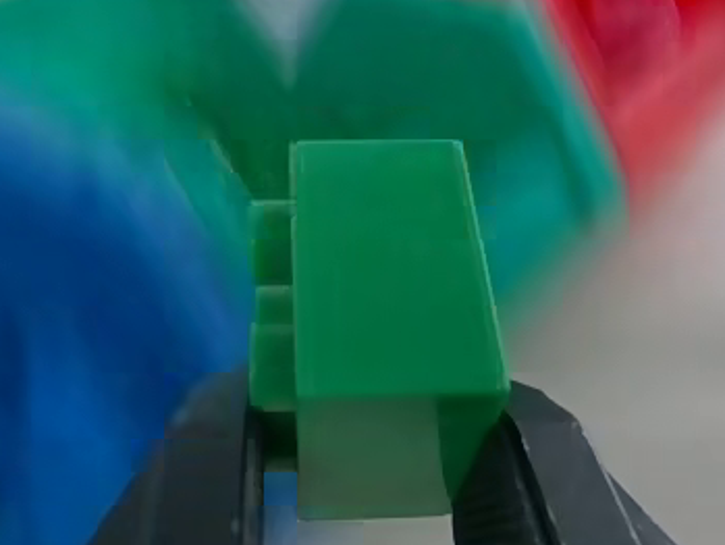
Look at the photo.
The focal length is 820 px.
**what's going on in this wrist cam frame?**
A gripper with dark fingers is holding a green toy-style block with studs on its left side, over blurry blue, green and red items on a pale surface.

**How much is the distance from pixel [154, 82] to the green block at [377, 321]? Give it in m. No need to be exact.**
about 0.22 m

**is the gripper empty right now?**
No, it's holding something.

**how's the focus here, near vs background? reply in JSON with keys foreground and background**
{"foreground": "fairly sharp", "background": "blurry"}

